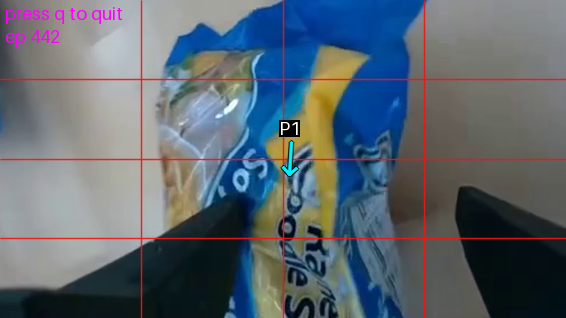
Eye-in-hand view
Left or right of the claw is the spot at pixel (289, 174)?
left
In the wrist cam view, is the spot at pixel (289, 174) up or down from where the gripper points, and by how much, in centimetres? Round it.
2 cm up
